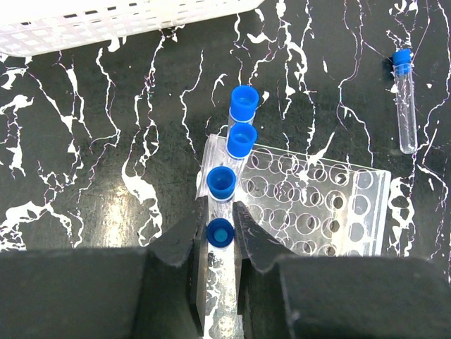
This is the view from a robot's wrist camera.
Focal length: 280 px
Quick one: lateral offset from the jaws to the basket @ (35, 27)? Use inches. Estimate: 4.0 inches left.
How far in the gripper's pointing direction does the blue-tipped tube @ (402, 58) lie beyond the fingertips? Use inches. 5.6 inches along the approach axis.
What lateral offset do the fingertips have to make up to be aligned with the blue-tipped tube @ (402, 58)? Use inches. About 5.9 inches right, I think.
